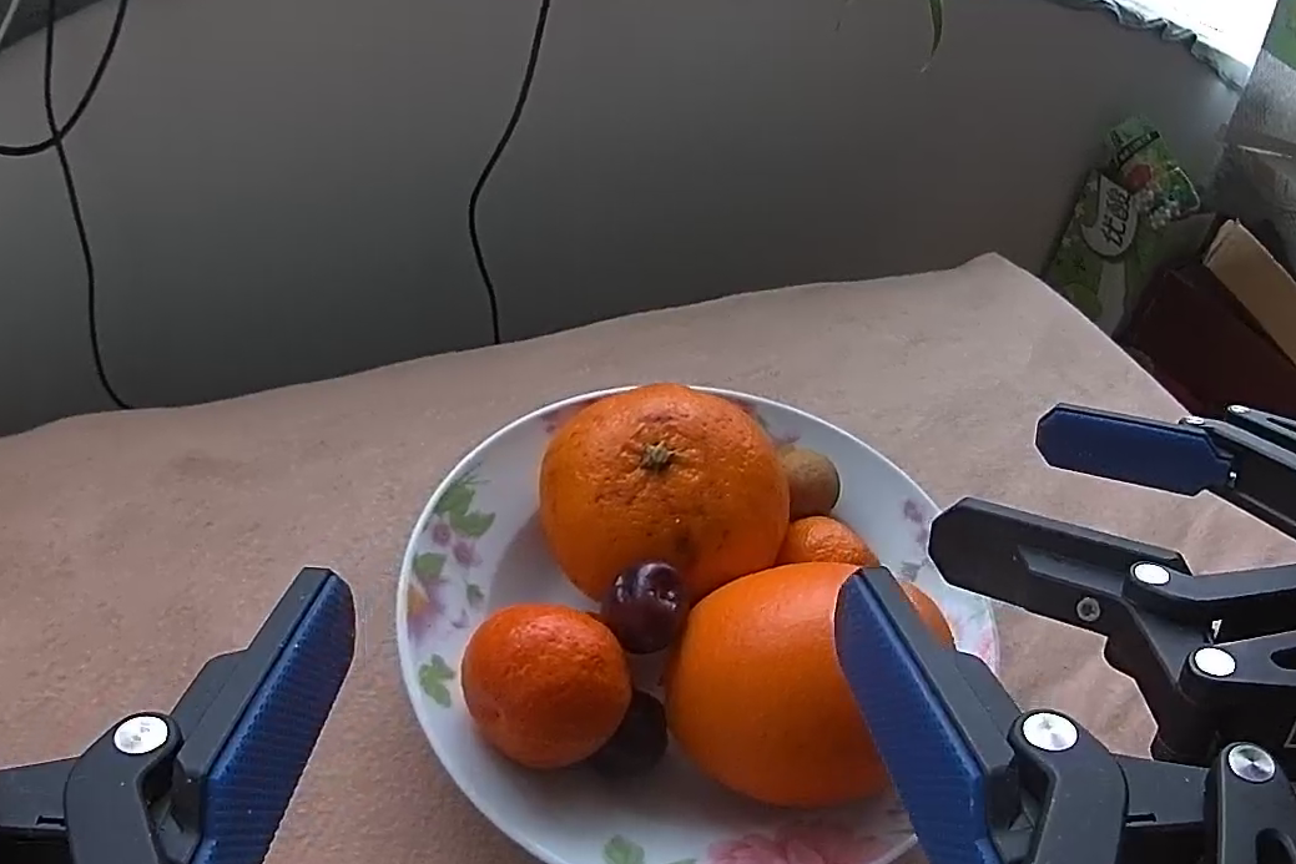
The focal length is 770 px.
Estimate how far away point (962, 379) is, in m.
0.356
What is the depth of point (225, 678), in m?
0.082
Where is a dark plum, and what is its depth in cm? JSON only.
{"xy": [641, 611], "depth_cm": 17.8}
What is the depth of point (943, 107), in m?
0.560
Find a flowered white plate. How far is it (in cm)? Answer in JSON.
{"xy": [669, 835], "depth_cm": 16.5}
